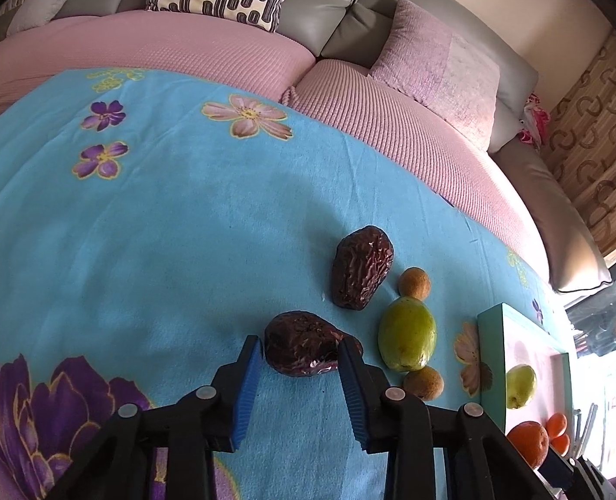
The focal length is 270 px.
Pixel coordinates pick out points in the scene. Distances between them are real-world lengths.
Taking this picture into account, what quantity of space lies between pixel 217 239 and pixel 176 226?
0.026m

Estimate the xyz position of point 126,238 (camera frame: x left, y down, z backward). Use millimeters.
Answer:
(100, -8, -124)

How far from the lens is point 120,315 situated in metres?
0.104

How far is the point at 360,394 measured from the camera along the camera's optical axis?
0.255ft

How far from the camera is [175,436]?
0.167 feet

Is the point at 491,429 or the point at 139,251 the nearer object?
the point at 491,429

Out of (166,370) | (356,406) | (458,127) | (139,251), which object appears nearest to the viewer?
(356,406)

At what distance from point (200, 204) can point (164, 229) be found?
3.0cm

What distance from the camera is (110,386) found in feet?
0.275

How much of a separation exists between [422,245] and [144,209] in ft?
0.743

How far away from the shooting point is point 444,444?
0.190 ft

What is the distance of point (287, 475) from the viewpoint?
0.094 meters

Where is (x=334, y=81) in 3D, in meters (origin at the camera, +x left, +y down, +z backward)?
(-0.052, -0.322, -0.432)

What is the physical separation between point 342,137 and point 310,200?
119 mm

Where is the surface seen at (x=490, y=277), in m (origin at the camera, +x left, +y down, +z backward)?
(-0.225, 0.028, -0.270)

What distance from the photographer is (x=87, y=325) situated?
0.302 ft

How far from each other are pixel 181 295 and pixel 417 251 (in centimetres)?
19.3

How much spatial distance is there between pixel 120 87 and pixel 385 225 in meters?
0.294

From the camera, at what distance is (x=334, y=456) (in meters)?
0.108

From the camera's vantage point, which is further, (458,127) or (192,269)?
(458,127)

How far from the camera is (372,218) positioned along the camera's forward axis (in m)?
0.220

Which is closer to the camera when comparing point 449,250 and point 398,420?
point 398,420

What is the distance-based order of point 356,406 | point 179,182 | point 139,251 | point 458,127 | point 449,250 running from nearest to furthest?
point 356,406 → point 139,251 → point 179,182 → point 449,250 → point 458,127
